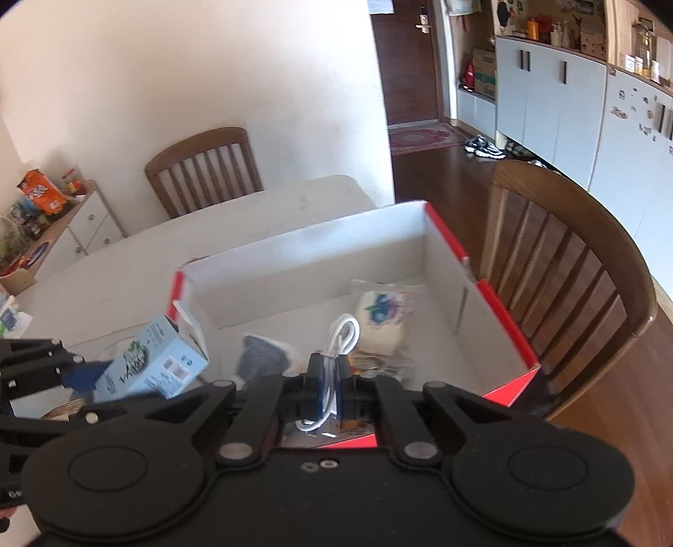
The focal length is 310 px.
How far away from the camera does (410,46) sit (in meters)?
2.12

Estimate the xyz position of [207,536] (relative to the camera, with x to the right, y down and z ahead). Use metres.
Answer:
(-0.019, 0.038, 0.034)

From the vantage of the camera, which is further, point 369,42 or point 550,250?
point 550,250

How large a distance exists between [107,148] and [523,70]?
2.40 meters

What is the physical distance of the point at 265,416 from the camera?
0.07 meters

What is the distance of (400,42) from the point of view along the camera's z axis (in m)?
2.09

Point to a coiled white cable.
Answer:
(343, 336)

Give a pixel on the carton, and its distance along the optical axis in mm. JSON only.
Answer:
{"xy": [154, 361], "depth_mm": 151}

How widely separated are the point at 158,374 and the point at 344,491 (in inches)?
5.83

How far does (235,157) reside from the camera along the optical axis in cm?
110.5

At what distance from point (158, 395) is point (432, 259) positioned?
0.29 metres

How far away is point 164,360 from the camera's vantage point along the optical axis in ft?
0.51

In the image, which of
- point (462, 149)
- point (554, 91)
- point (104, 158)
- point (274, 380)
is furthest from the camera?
point (462, 149)

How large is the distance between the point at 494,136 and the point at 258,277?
257.8cm

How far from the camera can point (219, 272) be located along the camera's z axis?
1.054ft

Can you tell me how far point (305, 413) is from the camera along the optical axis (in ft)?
0.31

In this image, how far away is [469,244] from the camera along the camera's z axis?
149.4cm

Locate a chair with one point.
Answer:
[564,269]

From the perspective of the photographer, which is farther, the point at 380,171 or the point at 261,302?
the point at 380,171

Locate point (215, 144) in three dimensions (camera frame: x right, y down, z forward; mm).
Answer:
(-433, -543, 1034)
